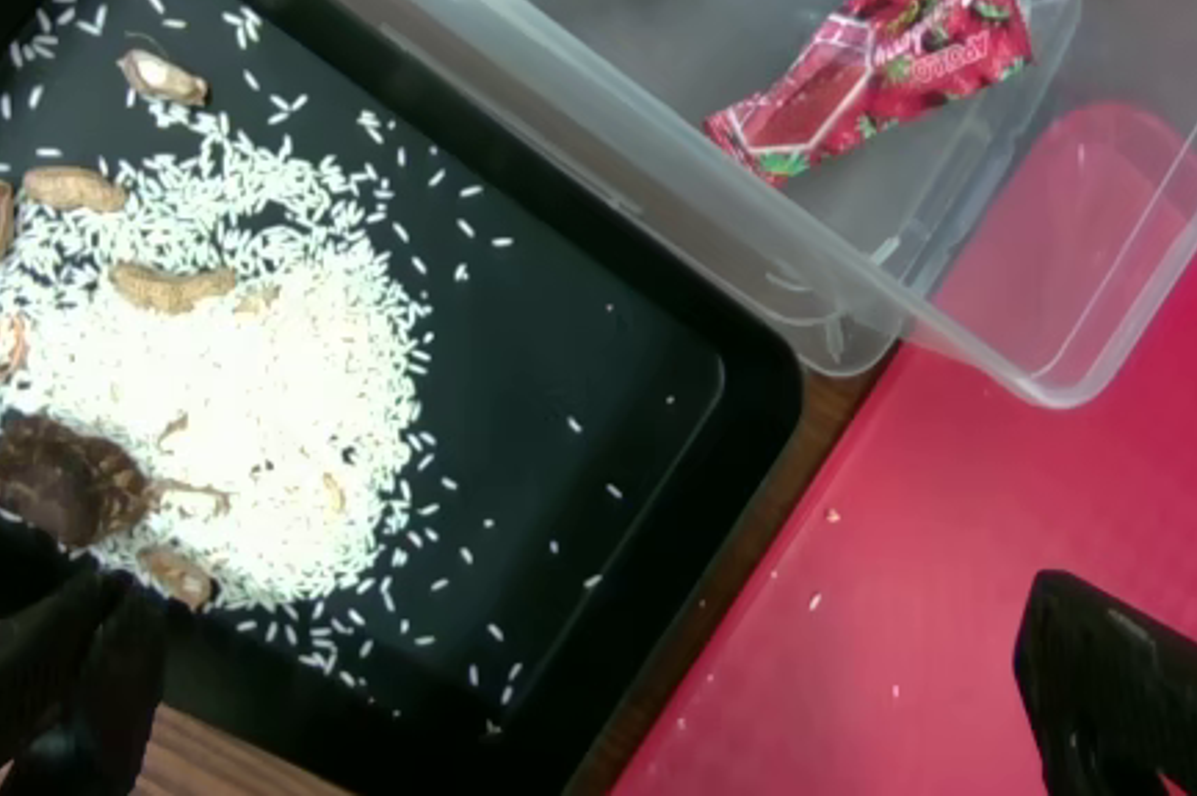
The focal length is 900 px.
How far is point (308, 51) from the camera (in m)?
0.278
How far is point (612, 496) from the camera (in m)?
0.319
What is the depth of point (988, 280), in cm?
30.5
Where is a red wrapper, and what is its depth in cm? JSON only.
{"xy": [924, 40], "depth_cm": 32.1}
